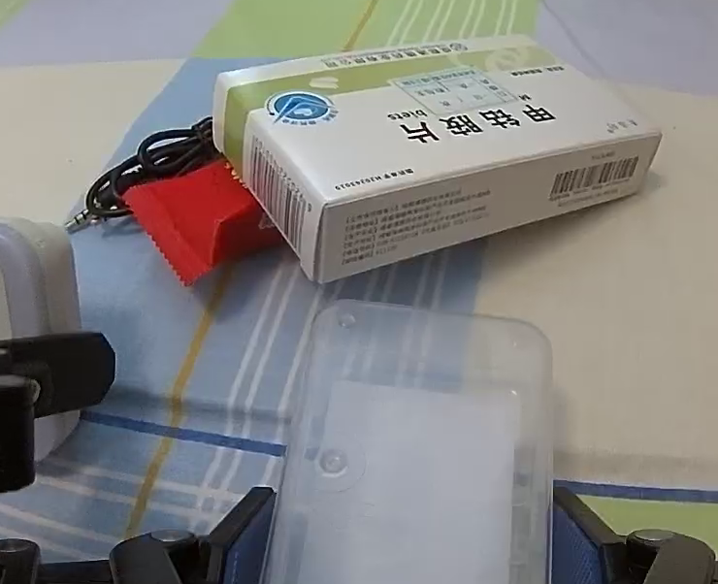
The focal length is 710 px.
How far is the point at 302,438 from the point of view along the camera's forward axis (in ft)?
0.438

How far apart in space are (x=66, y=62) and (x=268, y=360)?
211 mm

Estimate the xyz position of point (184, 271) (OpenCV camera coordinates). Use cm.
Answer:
(-4.8, -0.6, 19.8)

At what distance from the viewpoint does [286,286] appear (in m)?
0.215

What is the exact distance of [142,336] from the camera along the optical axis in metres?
0.208

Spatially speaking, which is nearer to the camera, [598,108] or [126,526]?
[126,526]

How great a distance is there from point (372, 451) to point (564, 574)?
0.136ft

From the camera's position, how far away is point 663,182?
231 millimetres

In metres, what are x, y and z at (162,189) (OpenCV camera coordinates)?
(-0.060, -0.031, 0.215)

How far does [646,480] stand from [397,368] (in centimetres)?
7.4

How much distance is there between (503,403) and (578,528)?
1.35 inches

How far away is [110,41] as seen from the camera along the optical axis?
1.070ft

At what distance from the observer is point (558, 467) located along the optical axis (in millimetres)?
170

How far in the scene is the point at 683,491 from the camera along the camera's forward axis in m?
0.162

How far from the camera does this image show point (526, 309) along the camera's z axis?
20.1cm

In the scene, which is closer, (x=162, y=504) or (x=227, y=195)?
(x=162, y=504)

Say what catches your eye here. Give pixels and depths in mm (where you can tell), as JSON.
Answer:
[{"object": "black cable", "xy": [150, 163]}, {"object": "red packet", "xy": [204, 226], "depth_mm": 202}, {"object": "medicine box", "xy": [432, 153], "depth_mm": 183}]

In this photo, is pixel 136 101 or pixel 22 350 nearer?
pixel 22 350
